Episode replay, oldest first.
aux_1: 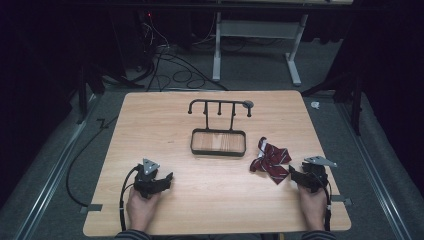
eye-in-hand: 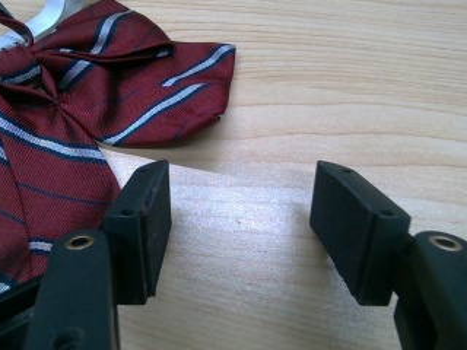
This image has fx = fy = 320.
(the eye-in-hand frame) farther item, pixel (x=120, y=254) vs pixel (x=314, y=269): Pixel (x=314, y=269).
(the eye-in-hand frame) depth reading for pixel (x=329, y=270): 105 millimetres.
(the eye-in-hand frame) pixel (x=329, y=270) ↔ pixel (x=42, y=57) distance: 133 millimetres.
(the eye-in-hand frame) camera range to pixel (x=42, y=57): 121 millimetres.
